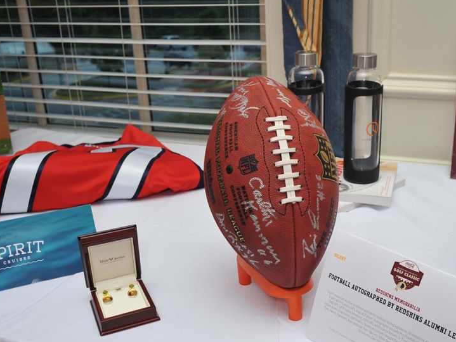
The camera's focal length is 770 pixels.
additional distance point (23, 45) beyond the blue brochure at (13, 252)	83.8cm
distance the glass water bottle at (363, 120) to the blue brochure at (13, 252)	66.6cm
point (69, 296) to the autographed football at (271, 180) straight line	36.5cm
